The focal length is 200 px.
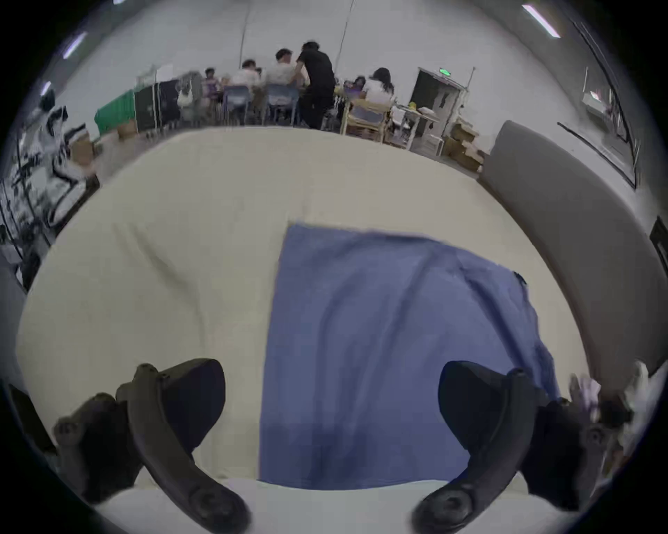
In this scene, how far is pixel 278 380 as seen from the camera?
0.620ft

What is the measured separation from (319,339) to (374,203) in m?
0.362

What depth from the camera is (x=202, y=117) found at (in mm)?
2169

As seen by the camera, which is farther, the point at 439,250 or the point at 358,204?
the point at 358,204

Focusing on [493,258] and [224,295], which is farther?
[493,258]

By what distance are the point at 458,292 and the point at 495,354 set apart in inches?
5.39

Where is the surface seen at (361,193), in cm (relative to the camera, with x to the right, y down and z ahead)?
(7.0, -19.5, 49.0)

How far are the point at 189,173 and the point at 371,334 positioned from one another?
649 mm

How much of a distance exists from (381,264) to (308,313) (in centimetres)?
14.6

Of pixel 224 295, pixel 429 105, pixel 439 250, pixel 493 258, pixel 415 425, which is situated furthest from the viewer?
pixel 429 105

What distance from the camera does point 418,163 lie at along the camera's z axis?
2.759 ft

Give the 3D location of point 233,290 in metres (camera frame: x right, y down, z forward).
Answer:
(-0.142, 0.032, 0.255)

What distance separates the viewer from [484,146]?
4.480 m

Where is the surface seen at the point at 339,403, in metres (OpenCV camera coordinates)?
(0.005, 0.144, 0.179)

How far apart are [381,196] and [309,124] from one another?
2.598 meters

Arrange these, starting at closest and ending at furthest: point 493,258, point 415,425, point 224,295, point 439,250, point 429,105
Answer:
1. point 415,425
2. point 224,295
3. point 439,250
4. point 493,258
5. point 429,105

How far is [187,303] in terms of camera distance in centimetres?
22.6

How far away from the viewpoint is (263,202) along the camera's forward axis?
1.289ft

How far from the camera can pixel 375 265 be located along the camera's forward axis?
12.39 inches

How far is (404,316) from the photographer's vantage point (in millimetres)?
264

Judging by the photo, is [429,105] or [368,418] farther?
[429,105]

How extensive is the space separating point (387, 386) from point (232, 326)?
20.3cm

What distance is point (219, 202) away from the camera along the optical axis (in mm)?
374
